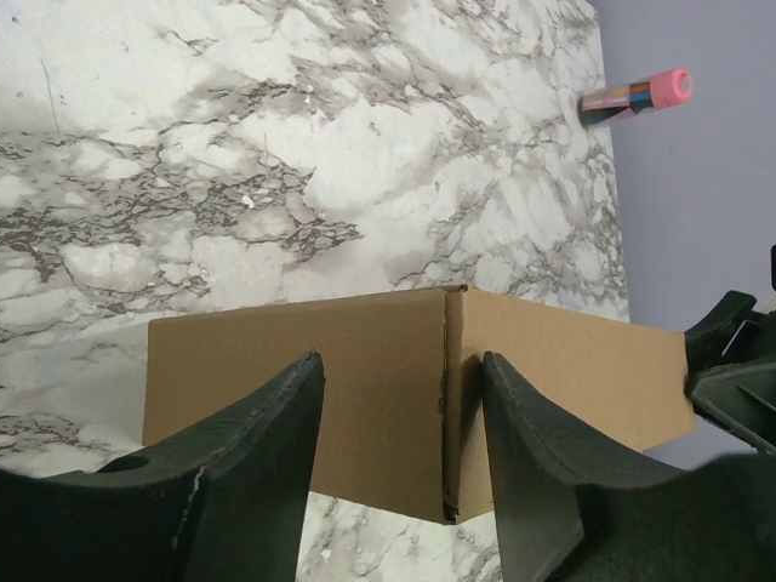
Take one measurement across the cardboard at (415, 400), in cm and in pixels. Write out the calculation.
True size: about 6.5 cm
Edge pixels: (404, 291), (428, 519)
Size in pixels = sqrt((428 - 404)^2 + (519 - 291)^2) = 229 px
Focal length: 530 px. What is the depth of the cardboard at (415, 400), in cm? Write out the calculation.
Depth = focal length * true size / size in pixels = 530 * 6.5 / 229 = 15.0 cm
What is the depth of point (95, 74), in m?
0.242
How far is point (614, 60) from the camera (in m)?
0.812
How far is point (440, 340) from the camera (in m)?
0.146
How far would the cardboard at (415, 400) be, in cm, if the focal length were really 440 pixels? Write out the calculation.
Depth = focal length * true size / size in pixels = 440 * 6.5 / 229 = 12.5 cm
